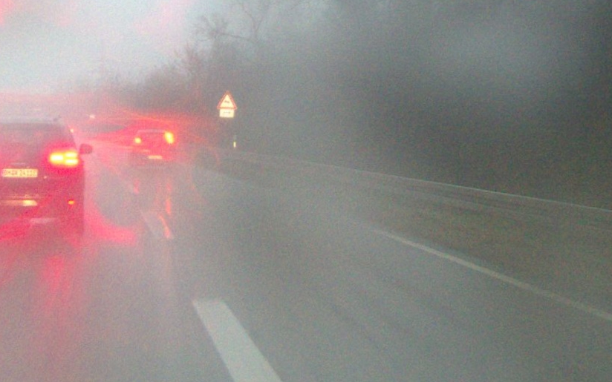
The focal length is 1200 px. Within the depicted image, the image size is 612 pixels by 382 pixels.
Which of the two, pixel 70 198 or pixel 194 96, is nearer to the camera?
pixel 70 198

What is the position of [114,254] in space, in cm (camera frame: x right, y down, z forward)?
(-254, 80, 1575)

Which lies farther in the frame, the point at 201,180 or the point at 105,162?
the point at 201,180

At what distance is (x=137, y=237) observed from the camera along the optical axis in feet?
52.5

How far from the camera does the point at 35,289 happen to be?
51.0ft

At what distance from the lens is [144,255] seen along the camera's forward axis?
16.0 metres

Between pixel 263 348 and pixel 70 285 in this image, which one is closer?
pixel 263 348

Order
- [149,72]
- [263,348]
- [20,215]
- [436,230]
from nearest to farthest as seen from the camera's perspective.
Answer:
[263,348], [20,215], [436,230], [149,72]

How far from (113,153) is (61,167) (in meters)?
0.72

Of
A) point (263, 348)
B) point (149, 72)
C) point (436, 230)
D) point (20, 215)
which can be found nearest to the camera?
point (263, 348)

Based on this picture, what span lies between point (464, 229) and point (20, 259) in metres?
6.82

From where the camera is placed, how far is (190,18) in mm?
49861

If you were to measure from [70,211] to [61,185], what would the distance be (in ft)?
1.18

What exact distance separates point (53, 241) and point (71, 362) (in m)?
8.37

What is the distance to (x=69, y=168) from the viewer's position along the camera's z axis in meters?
15.7

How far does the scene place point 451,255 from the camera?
50.5 feet

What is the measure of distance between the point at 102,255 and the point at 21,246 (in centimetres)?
108

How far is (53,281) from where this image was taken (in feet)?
51.1

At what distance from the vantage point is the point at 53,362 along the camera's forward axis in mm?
8013

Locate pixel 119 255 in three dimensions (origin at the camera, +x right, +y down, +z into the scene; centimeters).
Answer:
(-248, 82, 1588)

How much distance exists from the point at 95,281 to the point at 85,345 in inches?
282

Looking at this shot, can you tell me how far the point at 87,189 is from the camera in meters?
15.8

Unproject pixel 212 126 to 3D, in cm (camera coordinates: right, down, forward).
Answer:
(-393, -259, 5033)
